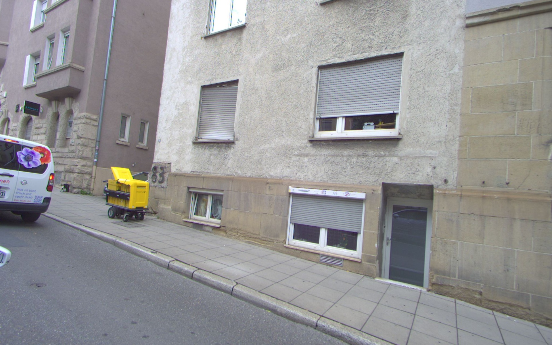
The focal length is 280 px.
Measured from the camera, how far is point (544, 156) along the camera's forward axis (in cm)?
445

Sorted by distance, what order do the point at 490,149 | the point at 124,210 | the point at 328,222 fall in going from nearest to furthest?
the point at 490,149, the point at 328,222, the point at 124,210

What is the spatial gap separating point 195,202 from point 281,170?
10.6 feet

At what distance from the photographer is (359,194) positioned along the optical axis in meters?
5.78

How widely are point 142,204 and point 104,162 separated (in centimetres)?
637

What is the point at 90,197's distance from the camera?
12.0 m

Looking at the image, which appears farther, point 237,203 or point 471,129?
point 237,203

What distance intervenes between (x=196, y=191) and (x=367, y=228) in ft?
16.4

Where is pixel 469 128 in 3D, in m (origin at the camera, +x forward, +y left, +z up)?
(4.99, -3.38, 0.89)

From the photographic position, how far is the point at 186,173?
866cm

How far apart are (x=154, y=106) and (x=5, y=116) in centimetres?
1050

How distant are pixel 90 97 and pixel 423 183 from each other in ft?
44.0

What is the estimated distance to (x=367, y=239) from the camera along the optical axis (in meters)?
5.65

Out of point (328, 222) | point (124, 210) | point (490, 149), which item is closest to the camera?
point (490, 149)

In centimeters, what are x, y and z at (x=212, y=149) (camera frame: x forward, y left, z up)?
(816, 186, 86)

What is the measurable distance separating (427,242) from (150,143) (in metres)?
13.7

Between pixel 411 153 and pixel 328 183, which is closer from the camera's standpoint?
pixel 411 153

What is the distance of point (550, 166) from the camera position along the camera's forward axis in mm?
4405

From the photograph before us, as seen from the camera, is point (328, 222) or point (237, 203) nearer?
point (328, 222)

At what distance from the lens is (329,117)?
648 cm

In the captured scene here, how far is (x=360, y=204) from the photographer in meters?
5.84

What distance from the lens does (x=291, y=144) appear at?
6800 millimetres

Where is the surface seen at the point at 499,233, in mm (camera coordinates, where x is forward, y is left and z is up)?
(4584, -3588, -832)
